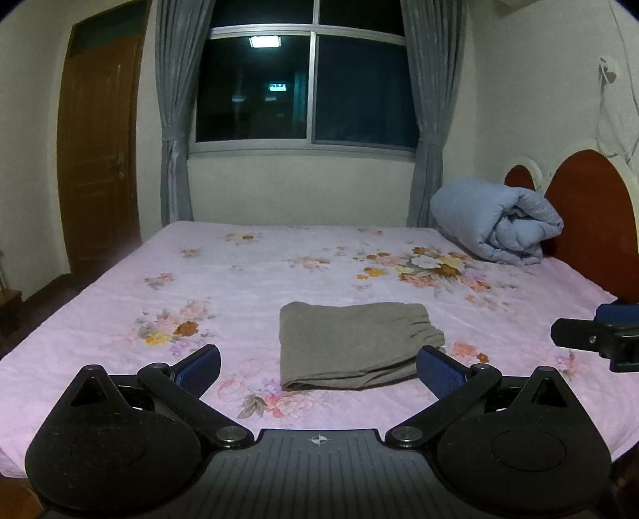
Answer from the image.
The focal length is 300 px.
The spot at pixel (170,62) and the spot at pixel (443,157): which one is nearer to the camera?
spot at pixel (170,62)
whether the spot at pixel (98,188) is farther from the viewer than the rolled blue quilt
Yep
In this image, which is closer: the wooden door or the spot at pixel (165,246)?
spot at pixel (165,246)
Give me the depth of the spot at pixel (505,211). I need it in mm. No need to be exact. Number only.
1032
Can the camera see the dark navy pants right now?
Nope
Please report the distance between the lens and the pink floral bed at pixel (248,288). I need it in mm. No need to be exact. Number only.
873
